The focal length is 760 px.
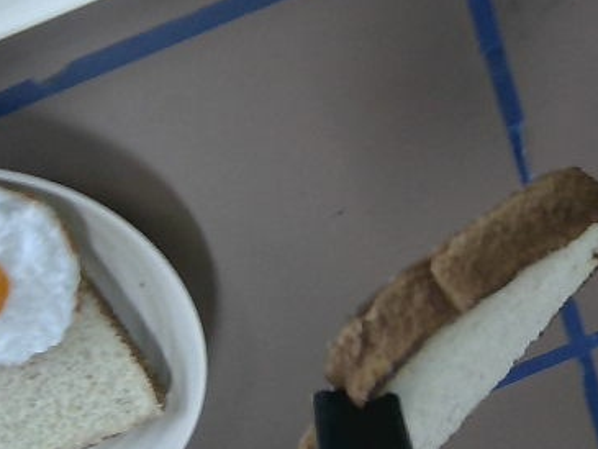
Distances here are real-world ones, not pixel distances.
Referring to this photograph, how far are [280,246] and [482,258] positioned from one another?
189 mm

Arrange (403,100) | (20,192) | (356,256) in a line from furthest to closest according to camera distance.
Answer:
(356,256) → (403,100) → (20,192)

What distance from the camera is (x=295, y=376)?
1.244 feet

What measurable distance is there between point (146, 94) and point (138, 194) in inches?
1.76

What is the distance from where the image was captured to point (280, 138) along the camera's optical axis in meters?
0.326

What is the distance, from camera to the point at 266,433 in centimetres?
39.2

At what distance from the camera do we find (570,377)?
406 mm

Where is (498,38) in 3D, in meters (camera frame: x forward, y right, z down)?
(0.321, 0.086, -0.080)

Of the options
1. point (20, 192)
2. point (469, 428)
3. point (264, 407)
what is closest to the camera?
point (20, 192)

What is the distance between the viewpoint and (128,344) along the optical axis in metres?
0.337

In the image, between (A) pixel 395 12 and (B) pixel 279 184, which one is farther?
(B) pixel 279 184

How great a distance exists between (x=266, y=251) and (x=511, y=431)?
0.177m

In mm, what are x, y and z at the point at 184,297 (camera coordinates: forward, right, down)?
(318, -48, 30)

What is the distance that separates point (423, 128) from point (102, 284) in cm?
15.5

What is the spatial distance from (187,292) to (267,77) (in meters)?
0.106

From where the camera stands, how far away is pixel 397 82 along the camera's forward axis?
1.060 feet

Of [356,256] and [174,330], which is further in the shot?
[356,256]

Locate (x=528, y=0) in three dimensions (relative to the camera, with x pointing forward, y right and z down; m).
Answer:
(0.315, 0.098, -0.095)

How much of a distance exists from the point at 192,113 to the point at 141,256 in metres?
0.062

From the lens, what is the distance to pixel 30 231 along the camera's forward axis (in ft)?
0.980

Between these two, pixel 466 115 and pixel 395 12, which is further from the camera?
pixel 466 115

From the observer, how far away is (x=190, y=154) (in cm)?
32.3

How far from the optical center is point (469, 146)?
0.340 metres
